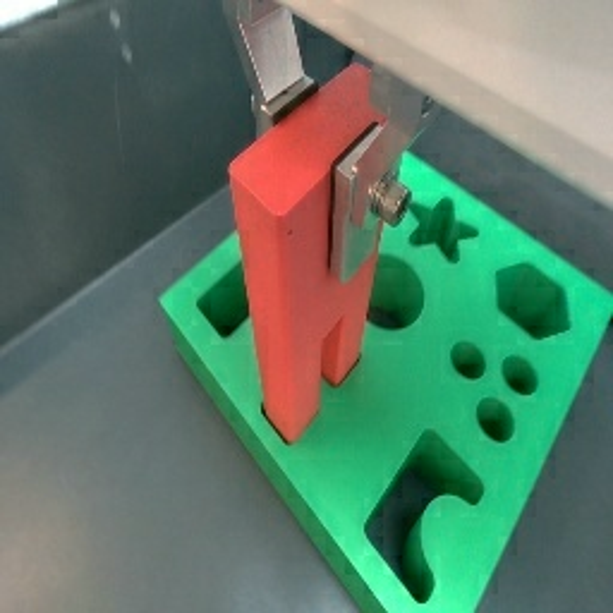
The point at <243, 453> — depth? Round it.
10 inches.
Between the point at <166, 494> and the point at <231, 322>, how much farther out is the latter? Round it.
2 inches.
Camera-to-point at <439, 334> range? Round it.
10 inches.
